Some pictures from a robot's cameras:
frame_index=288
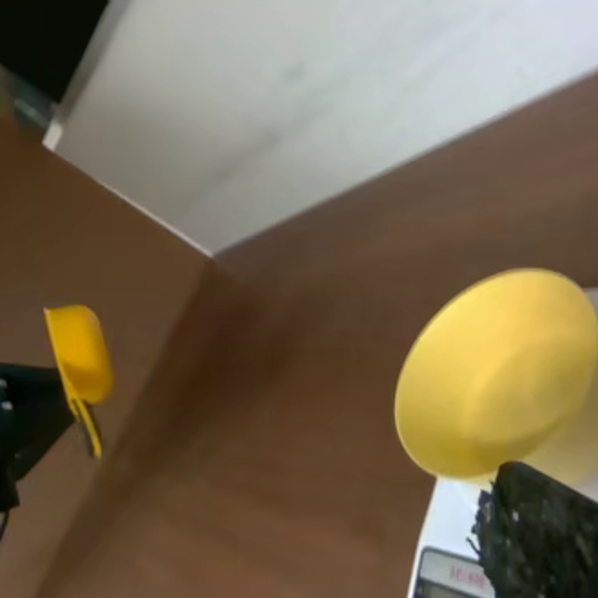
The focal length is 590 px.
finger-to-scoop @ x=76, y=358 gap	26.3 centimetres.
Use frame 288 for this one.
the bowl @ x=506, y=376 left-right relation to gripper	Right.
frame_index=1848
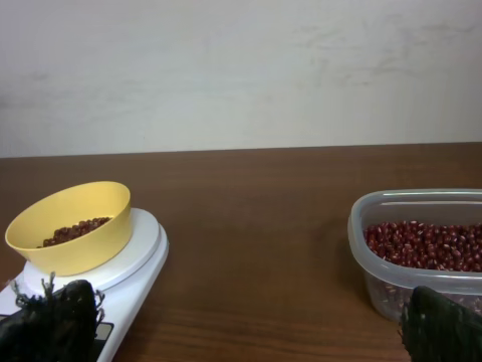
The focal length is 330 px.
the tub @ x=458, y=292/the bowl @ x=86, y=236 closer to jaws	The tub.
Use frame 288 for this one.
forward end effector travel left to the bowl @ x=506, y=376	21.5 centimetres.
